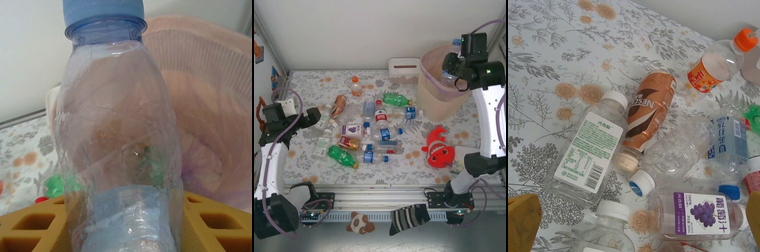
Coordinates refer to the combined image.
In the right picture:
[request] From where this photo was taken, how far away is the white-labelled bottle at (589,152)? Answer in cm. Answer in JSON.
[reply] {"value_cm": 25.3}
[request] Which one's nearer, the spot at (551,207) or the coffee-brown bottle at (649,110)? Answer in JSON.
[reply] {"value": "spot at (551,207)"}
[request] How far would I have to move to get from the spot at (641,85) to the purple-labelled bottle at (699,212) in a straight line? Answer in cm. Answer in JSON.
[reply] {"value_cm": 20.5}
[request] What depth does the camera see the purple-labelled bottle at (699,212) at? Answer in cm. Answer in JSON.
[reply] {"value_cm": 28.2}
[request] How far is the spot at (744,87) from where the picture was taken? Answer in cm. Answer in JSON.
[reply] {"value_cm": 52.0}
